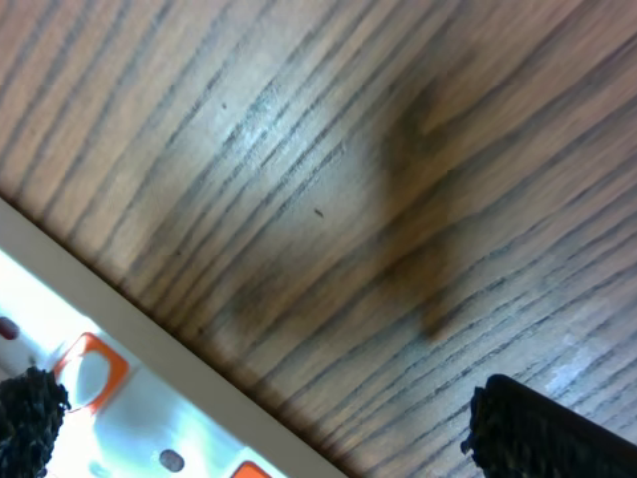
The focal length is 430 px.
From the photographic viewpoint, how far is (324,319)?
0.399 feet

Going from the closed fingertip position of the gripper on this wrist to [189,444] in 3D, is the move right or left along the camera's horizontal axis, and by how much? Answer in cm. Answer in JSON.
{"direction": "left", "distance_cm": 2.3}

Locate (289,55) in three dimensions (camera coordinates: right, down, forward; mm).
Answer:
(-7, -45, 104)

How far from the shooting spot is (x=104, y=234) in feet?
0.391

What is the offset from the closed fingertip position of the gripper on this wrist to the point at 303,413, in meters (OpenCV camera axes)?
(0.005, 0.018, 0.036)

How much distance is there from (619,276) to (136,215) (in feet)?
0.412

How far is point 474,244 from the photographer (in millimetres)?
113

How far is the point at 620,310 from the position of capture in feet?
0.377

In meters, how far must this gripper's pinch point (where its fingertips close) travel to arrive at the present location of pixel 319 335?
0.031

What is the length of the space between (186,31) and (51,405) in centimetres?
9.2

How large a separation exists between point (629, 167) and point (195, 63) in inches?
4.16

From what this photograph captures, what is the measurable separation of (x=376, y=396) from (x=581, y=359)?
2.13 inches

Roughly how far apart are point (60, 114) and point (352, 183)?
3.21 inches

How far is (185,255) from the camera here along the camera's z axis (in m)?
0.119

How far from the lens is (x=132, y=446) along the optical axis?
0.353 feet

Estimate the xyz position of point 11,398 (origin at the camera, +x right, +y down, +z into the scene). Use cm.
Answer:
(-5.6, 2.9, 7.2)

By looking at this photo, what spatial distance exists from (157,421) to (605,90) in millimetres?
133

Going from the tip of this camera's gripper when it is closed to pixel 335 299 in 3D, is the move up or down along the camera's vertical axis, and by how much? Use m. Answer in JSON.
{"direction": "up", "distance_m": 0.018}

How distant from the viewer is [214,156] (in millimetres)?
111

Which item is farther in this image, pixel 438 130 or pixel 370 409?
pixel 370 409

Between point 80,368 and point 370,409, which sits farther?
point 370,409

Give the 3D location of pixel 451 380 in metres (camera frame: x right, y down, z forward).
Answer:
(0.037, 0.039, 0.124)

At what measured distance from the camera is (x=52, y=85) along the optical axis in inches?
4.27

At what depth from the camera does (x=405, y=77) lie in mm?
104
